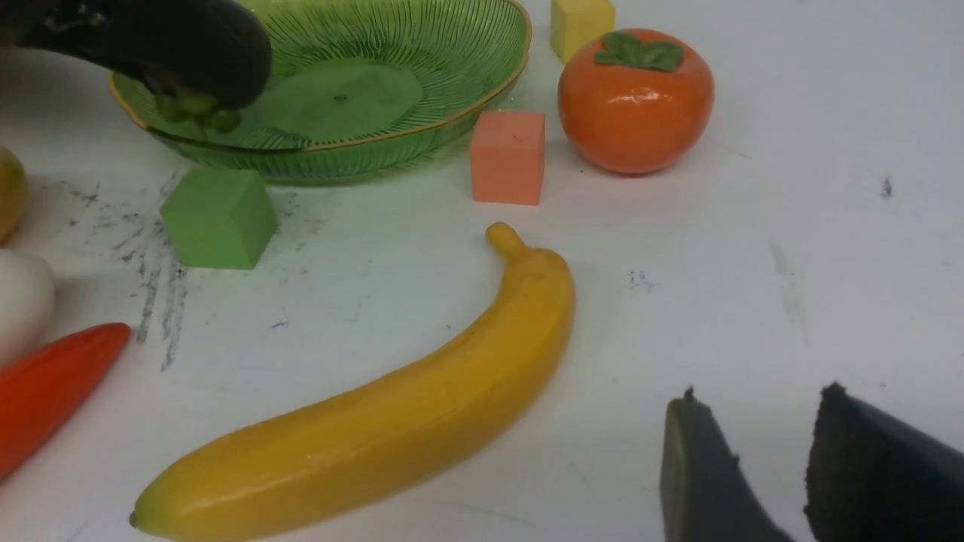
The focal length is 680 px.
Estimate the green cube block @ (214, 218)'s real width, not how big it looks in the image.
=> Approximately 5 centimeters
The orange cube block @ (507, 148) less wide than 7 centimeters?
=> Yes
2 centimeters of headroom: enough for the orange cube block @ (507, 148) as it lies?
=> No
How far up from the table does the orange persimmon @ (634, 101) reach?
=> Approximately 6 centimeters
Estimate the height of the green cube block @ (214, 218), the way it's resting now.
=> Approximately 3 centimeters
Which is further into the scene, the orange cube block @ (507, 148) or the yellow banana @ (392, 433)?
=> The orange cube block
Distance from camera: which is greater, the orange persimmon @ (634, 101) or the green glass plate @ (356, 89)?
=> The green glass plate
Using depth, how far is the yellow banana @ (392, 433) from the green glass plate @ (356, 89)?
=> Approximately 30 centimeters
